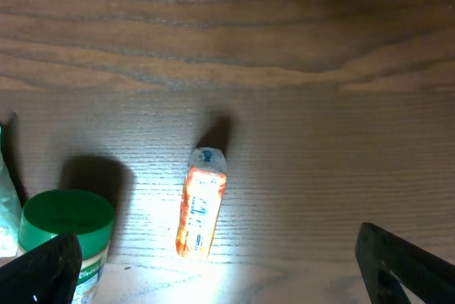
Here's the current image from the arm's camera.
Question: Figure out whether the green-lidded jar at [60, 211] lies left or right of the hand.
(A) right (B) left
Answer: (B) left

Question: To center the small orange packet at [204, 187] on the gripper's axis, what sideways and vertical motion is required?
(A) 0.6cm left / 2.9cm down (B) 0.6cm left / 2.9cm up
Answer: (A) 0.6cm left / 2.9cm down

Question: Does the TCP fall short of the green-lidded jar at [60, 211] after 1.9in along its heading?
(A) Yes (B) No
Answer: (A) Yes

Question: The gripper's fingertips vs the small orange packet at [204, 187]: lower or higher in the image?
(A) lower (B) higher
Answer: (A) lower

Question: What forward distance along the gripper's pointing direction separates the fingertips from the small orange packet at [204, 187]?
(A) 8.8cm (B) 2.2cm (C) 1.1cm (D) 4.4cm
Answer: (A) 8.8cm

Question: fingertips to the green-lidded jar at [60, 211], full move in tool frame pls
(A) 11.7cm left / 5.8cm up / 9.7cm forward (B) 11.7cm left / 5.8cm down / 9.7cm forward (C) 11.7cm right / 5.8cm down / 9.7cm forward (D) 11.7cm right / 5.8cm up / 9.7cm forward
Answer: (B) 11.7cm left / 5.8cm down / 9.7cm forward

